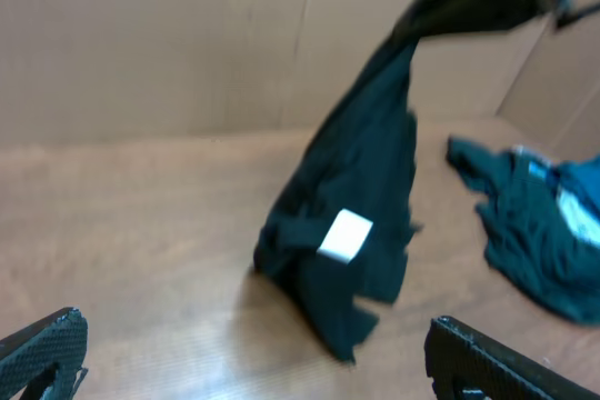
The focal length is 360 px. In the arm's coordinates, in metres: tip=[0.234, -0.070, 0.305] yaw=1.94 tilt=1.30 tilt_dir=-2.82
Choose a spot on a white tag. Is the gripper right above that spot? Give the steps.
White tag: pixel (350, 228)
Where the gripper would land: below the image
Gap right in the image ~ 0.114 m
Gap up in the image ~ 0.193 m
Image right, in the arm's axes = (cos(yaw), sin(yaw)) = (cos(1.94), sin(1.94)) = (-0.361, 0.933)
Image up, in the arm's axes = (-sin(yaw), cos(yaw)) = (-0.933, -0.361)
Move = gap right * image right + gap up * image up = 0.114 * (-0.361, 0.933) + 0.193 * (-0.933, -0.361) = (-0.221, 0.037) m
New position = tip + move = (0.234, -0.070) + (-0.221, 0.037) = (0.013, -0.033) m
Distance to move = sqrt((-0.221)**2 + 0.037**2) = 0.224 m
Lined up (within 0.02 m)? 0.224 >= 0.02, so no
